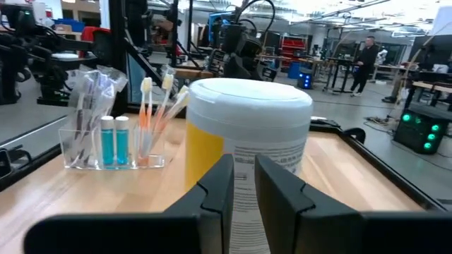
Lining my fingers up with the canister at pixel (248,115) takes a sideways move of 0.5 centimeters to the right.
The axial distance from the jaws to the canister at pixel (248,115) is 5.0 centimeters.
